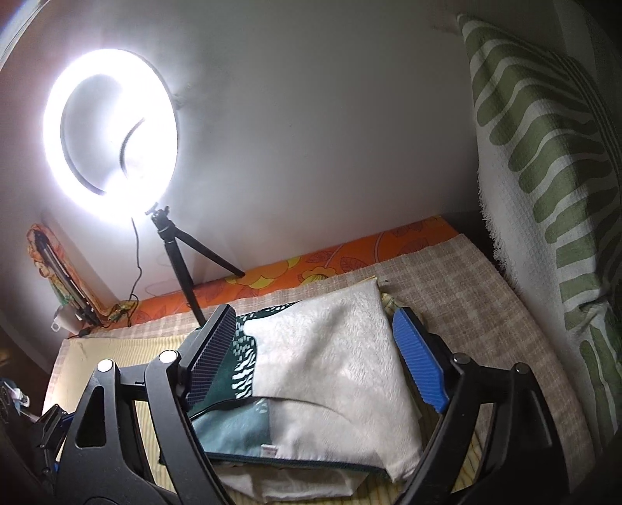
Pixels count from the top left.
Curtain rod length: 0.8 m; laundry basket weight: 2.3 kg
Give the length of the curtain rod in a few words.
0.8 m
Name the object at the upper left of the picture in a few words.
A lit ring light
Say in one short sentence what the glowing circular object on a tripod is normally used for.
It is normally used to give even lighting for photos or videos.
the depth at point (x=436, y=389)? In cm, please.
6 cm
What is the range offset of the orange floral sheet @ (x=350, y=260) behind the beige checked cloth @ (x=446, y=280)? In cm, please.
11 cm
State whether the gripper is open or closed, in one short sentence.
The gripper is open.
